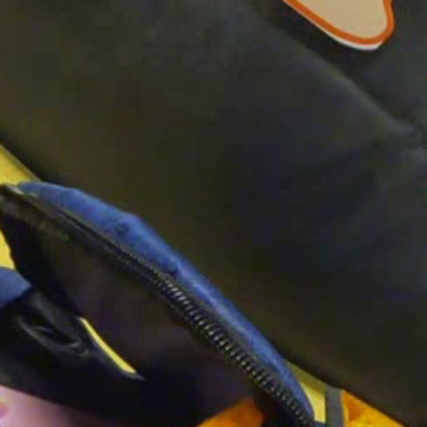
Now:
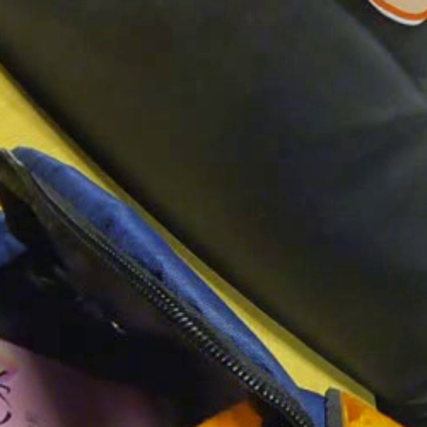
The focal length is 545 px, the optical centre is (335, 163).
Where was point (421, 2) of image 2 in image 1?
[375, 26]
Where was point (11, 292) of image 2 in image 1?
[2, 342]
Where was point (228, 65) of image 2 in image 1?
[198, 112]
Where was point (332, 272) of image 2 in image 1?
[335, 306]
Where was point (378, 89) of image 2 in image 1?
[348, 118]
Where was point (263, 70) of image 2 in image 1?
[233, 112]
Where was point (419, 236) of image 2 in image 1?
[416, 260]
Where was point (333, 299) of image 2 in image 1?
[342, 333]
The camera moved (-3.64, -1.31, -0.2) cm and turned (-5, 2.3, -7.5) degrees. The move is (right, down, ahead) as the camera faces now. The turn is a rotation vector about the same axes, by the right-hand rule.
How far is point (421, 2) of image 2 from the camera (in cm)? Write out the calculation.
Same point in image 1: (375, 26)
Lens distortion: too large to triangulate
Estimated depth: about 44.0 cm
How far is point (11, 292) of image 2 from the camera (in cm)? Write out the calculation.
Same point in image 1: (2, 342)
Lens distortion: too large to triangulate
Estimated depth: about 27.3 cm
